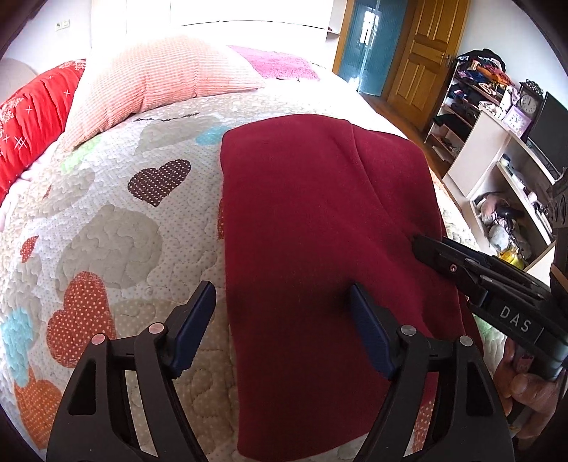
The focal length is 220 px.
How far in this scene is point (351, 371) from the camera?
9.3 cm

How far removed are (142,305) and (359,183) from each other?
0.607 feet

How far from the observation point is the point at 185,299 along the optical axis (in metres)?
0.14

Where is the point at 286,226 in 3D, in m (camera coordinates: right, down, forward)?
(0.003, -0.004, 0.130)

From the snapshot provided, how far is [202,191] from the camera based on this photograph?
20.4 cm

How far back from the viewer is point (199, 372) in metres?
0.11

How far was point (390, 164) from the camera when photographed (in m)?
0.16

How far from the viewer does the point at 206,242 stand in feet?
0.56

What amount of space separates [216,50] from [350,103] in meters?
0.31

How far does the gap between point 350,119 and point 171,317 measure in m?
0.40

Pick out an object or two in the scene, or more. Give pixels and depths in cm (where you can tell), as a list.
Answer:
- peach pillow (160,82): 27.0 cm
- dark red garment (320,227): 13.0 cm
- red cushion (32,117)
- heart-patterned quilt (117,227): 16.8 cm
- purple towel (280,64): 49.9 cm

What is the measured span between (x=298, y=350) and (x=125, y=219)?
19.3 cm

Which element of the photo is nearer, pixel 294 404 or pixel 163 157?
pixel 294 404

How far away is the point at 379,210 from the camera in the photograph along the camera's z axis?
148mm

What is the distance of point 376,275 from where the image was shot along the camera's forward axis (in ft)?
0.40

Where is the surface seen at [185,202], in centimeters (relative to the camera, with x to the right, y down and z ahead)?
(-9.1, -2.9, 19.4)

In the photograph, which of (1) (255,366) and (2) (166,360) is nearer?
(2) (166,360)

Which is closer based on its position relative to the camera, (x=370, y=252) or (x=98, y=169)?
(x=370, y=252)
